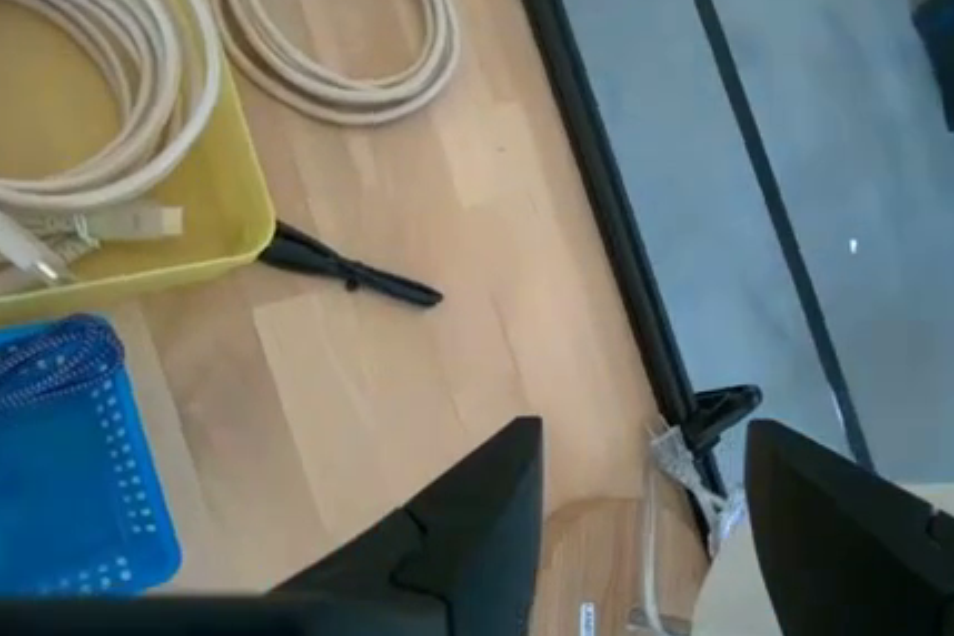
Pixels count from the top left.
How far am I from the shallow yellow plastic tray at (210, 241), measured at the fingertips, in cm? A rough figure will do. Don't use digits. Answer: thirty-three centimetres
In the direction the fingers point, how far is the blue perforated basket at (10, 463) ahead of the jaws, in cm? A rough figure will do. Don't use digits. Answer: seventeen centimetres
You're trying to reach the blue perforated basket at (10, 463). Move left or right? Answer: left
